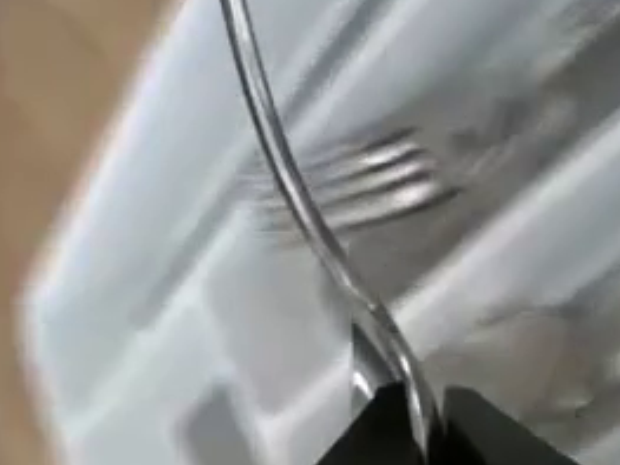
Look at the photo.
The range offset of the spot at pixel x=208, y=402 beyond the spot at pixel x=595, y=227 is fifteen centimetres.
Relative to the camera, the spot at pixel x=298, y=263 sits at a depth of twenty-five centimetres.
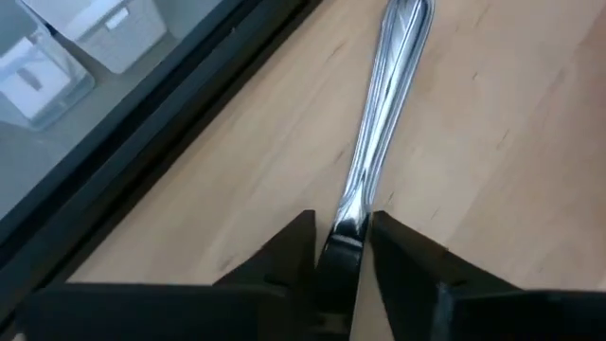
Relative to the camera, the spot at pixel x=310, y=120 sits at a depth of eleven centimetres.
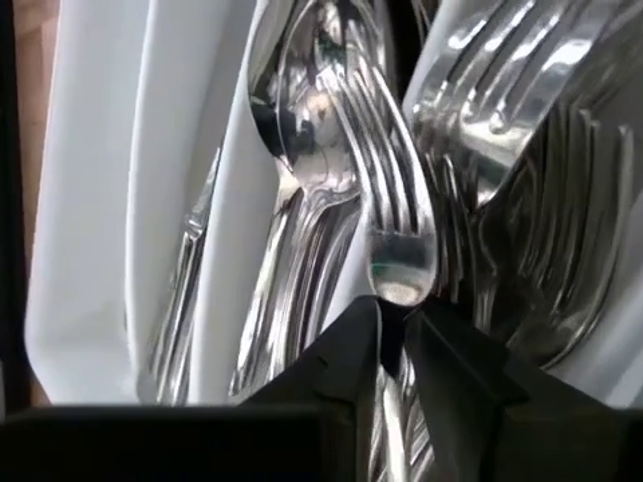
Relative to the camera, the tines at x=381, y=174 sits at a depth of ten centimetres.
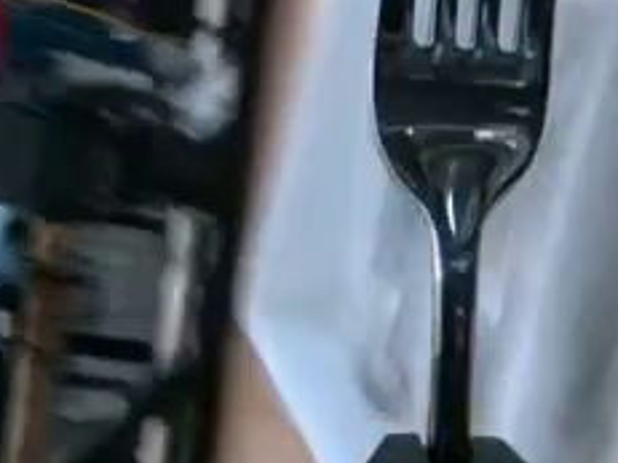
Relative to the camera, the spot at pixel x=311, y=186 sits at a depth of forty centimetres.
